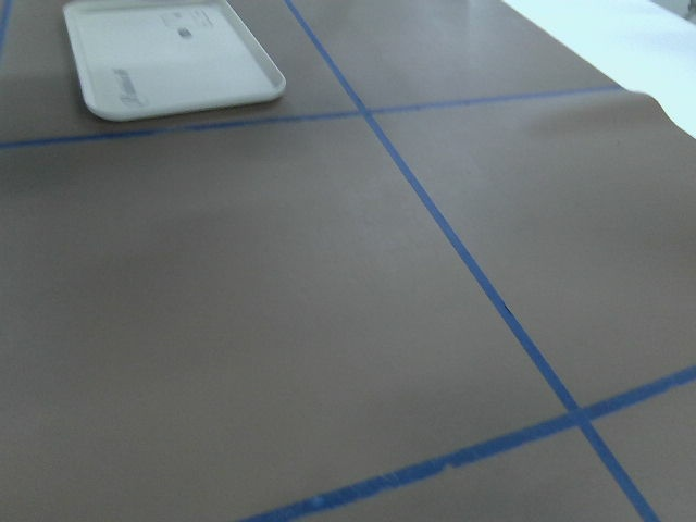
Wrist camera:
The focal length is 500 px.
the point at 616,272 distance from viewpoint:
444 millimetres
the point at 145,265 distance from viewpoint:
394 millimetres
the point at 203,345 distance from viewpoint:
349 millimetres
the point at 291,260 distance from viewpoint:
415 millimetres
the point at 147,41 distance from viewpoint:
656 millimetres
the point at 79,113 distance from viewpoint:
529 millimetres
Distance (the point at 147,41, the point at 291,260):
432 millimetres
